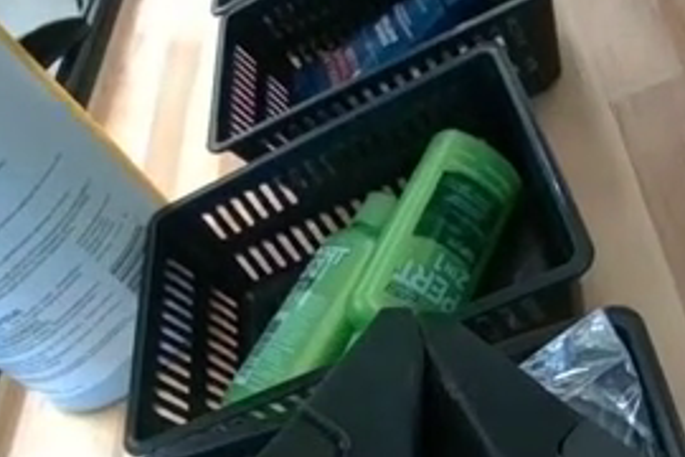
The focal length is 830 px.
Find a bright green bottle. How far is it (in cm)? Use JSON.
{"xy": [440, 239], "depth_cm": 27.8}
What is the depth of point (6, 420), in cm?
38.9
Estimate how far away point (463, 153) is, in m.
0.291
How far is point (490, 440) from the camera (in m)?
0.069
